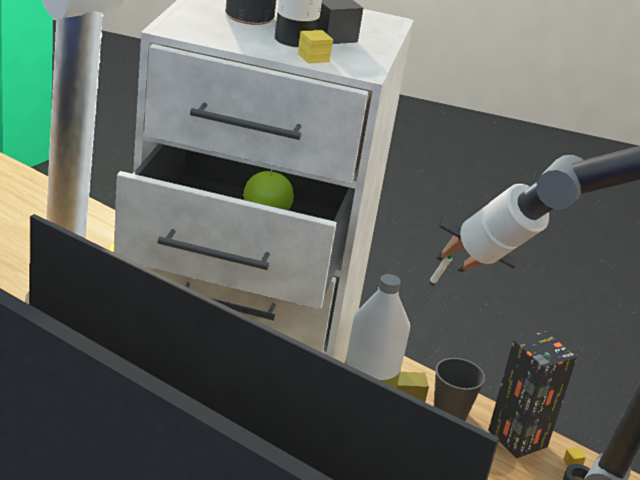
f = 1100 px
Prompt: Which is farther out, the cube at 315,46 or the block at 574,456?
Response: block

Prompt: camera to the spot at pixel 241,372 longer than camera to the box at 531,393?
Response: no

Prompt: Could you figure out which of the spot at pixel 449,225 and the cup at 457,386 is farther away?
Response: cup at 457,386

